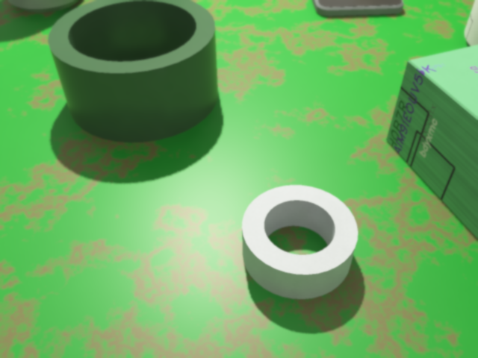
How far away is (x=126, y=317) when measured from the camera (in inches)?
8.07

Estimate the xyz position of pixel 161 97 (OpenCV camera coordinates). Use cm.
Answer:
(-4.3, -4.6, 26.9)

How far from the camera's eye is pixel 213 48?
288 mm

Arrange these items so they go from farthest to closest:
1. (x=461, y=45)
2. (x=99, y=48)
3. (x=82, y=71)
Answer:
1. (x=461, y=45)
2. (x=99, y=48)
3. (x=82, y=71)

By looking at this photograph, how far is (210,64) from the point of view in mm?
286

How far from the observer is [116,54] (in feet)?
1.10

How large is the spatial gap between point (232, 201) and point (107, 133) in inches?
3.55

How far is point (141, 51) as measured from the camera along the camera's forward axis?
34.1cm

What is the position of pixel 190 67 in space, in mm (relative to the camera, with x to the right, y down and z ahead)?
(-27, -62, 269)

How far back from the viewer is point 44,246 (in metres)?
0.23

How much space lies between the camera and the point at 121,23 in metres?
0.32

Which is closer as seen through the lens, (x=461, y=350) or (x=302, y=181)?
(x=461, y=350)

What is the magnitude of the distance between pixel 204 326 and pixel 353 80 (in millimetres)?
206

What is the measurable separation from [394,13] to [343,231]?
0.26m

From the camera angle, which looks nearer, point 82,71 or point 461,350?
point 461,350

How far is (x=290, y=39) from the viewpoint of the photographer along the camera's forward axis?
373 mm

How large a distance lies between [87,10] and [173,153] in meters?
0.11

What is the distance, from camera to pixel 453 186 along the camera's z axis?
239mm

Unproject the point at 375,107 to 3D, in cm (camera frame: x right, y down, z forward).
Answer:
(8.8, -4.6, 31.0)

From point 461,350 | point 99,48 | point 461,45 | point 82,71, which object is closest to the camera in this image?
point 461,350

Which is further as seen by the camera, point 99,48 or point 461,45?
point 461,45

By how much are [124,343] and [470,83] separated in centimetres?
19.8
